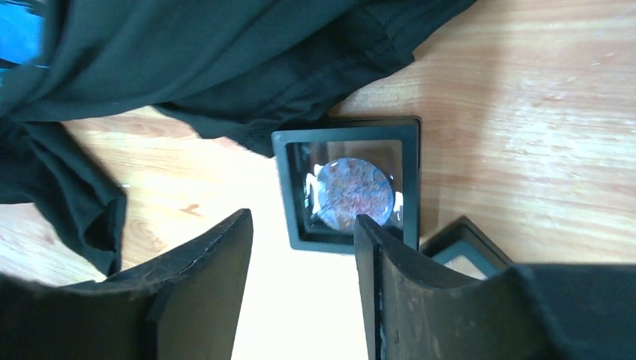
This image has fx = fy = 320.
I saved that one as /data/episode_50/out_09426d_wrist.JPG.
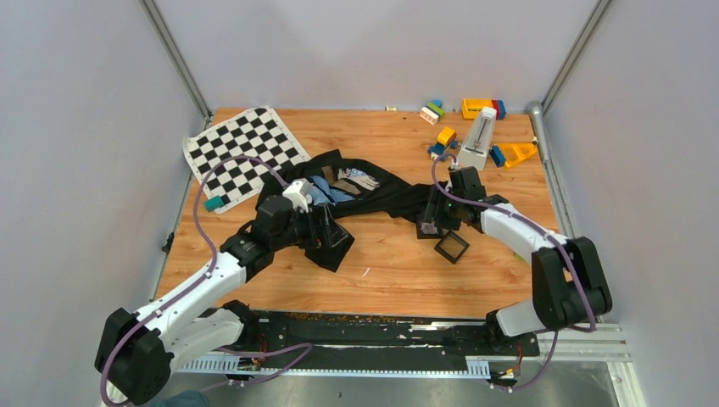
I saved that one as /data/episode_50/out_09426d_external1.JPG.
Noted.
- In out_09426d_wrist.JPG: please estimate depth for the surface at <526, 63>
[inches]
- 5.1 inches
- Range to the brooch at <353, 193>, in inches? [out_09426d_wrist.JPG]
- 6.5 inches
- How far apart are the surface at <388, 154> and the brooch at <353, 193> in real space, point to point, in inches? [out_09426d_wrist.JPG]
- 1.1 inches
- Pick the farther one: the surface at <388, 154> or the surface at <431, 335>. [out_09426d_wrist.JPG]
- The surface at <388, 154>
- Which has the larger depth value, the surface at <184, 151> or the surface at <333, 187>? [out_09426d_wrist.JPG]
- The surface at <184, 151>
